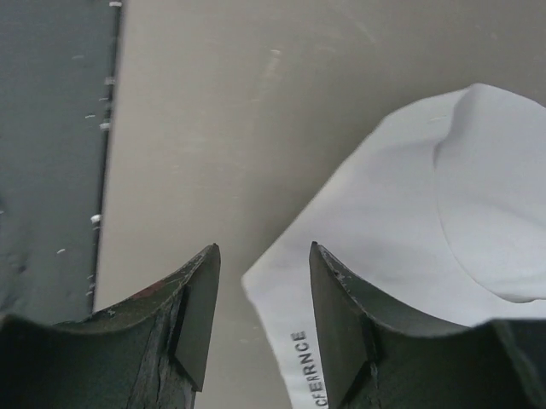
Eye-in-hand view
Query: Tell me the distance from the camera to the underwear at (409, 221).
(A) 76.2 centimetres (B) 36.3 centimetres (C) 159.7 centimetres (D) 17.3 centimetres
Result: (D) 17.3 centimetres
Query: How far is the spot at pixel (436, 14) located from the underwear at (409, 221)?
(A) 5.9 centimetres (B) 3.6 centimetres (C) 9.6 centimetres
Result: (C) 9.6 centimetres
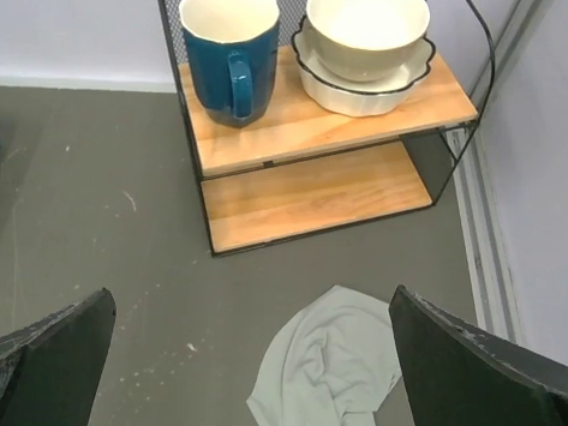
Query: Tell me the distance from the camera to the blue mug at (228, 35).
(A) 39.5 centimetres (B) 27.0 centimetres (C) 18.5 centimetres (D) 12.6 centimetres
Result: (A) 39.5 centimetres
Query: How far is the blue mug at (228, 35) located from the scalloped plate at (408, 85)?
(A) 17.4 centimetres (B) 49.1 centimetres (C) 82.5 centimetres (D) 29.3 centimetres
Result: (A) 17.4 centimetres
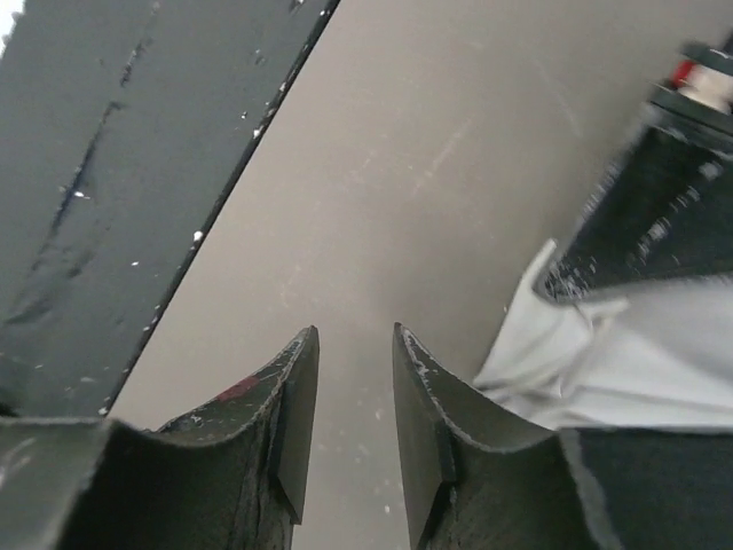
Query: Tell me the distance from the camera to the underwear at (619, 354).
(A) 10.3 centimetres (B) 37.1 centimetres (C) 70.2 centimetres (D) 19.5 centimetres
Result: (D) 19.5 centimetres
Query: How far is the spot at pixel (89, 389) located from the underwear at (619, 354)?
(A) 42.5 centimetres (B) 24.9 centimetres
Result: (B) 24.9 centimetres
